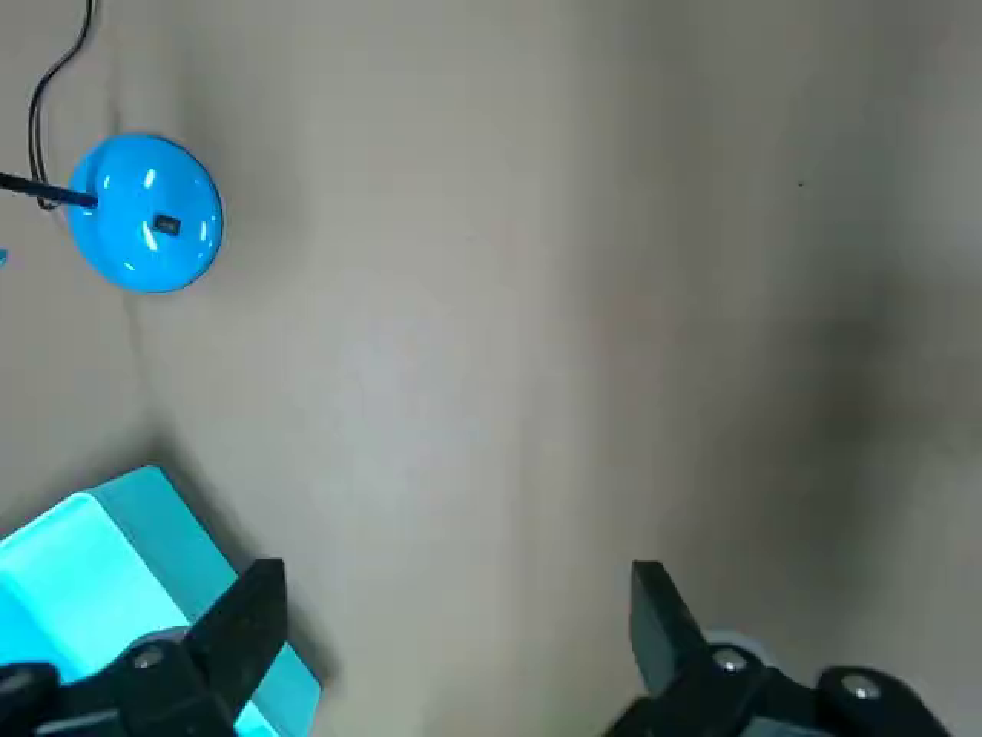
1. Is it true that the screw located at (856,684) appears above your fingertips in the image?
no
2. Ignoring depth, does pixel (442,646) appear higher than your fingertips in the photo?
no
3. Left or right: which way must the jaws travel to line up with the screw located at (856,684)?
right
